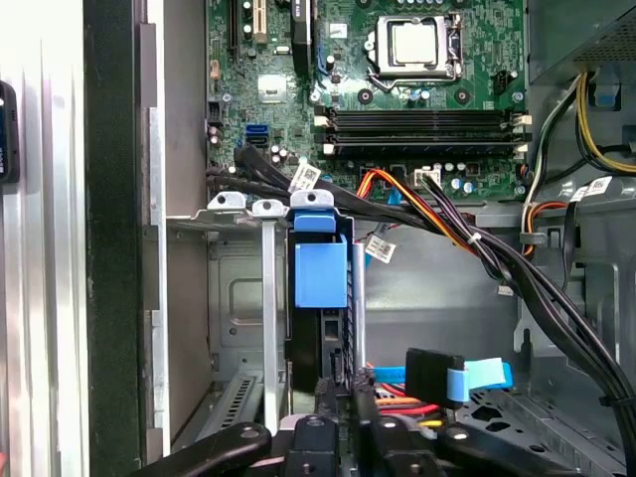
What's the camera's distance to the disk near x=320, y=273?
Approx. 15.7 centimetres

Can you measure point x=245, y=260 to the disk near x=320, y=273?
Approx. 16.4 centimetres

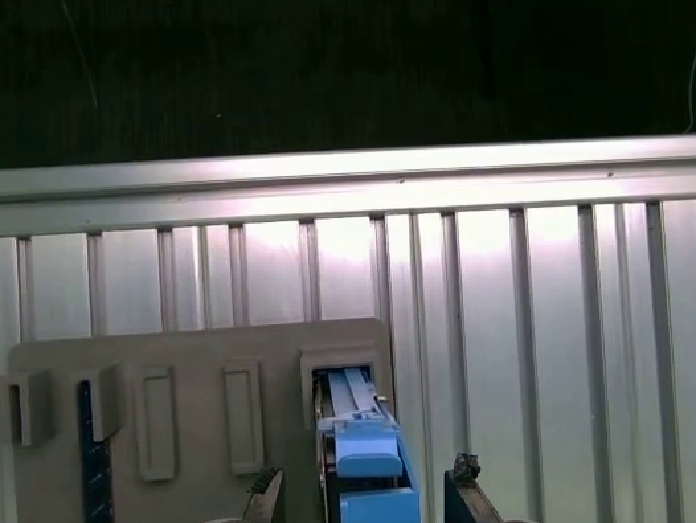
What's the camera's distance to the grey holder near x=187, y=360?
Approx. 27.7 centimetres

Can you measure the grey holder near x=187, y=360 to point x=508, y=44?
Approx. 102.3 centimetres

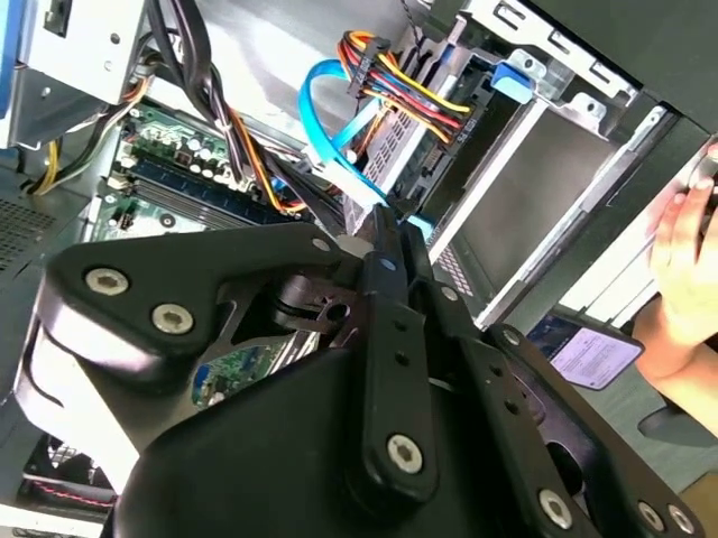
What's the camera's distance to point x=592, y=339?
Approx. 47.3 centimetres

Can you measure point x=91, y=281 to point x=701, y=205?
Approx. 45.2 centimetres

